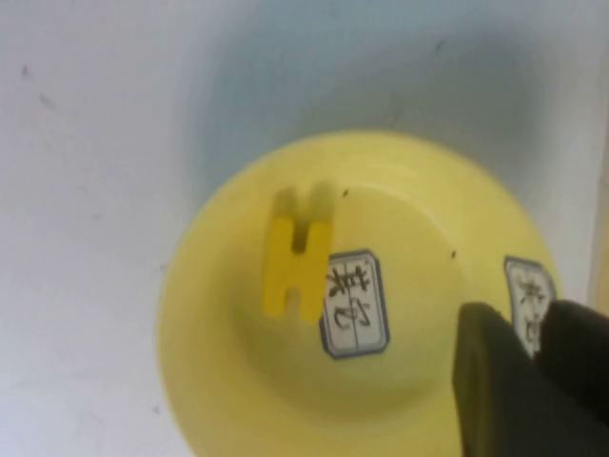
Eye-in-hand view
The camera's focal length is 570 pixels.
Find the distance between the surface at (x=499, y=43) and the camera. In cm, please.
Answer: Maybe 20 cm.
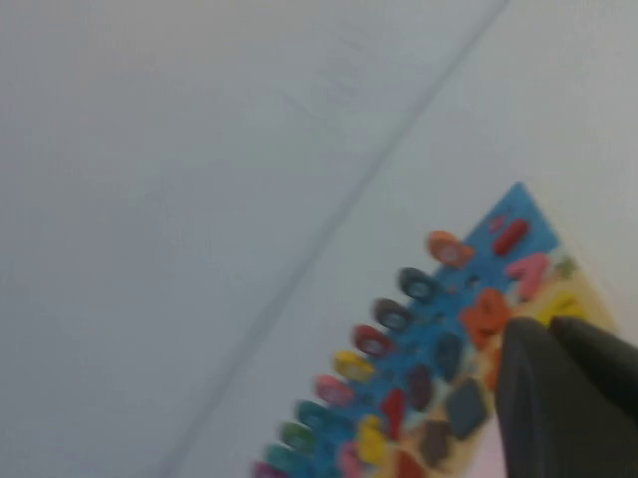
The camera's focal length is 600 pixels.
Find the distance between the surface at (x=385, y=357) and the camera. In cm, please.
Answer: Maybe 54 cm.
